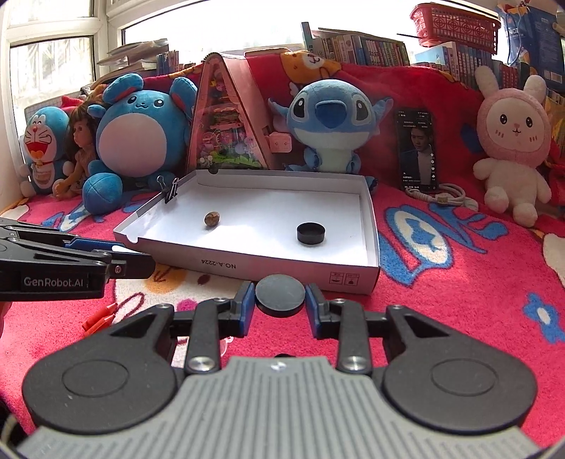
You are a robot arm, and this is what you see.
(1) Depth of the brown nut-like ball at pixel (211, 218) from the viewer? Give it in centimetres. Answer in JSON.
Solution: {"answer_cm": 33.6}
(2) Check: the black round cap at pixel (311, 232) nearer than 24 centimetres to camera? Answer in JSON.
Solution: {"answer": false}
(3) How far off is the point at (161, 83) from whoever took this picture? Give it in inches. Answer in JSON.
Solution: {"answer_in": 17.7}
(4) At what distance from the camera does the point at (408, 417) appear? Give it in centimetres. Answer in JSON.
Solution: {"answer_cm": 3.7}
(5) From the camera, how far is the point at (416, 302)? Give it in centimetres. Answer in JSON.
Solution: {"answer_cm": 21.7}
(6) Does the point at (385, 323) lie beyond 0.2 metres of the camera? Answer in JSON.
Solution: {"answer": false}
